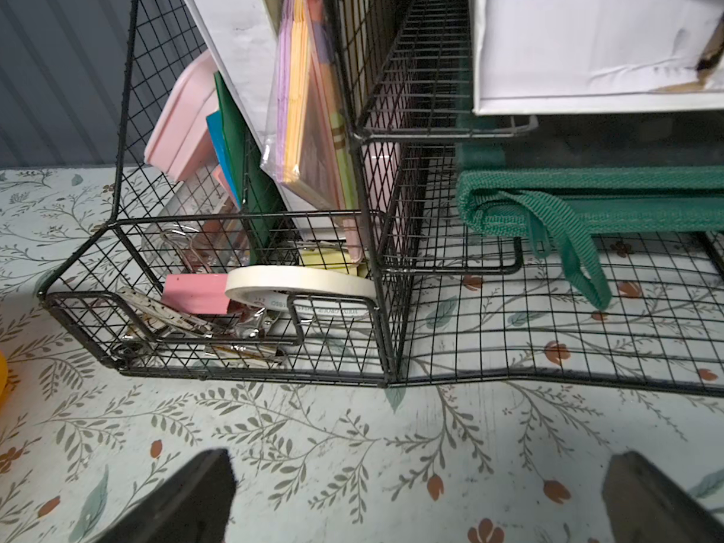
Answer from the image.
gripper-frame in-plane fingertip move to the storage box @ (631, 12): Right: 6.5 cm, then up: 9.3 cm
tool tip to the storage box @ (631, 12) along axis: 8.1 cm
